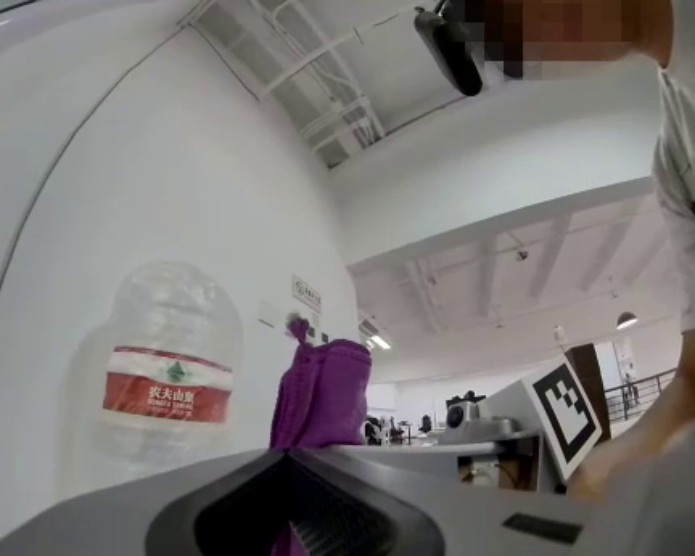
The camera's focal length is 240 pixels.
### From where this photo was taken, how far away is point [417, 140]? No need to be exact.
About 2.2 meters

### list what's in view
A clear plastic bottle, a purple cloth item, a black-and-white marker, part of a person, a railing, and the gripper in the foreground.

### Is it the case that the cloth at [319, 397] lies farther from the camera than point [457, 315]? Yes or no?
No

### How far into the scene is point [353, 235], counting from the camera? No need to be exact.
About 2.0 meters

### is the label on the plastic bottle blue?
No, it's red and white.

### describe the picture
A low wide-angle view from a gripper in a white-walled indoor space, with a labeled plastic bottle on the left, a purple fabric item in the middle, and a person leaning in on the right.

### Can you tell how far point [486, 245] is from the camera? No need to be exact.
About 3.7 meters

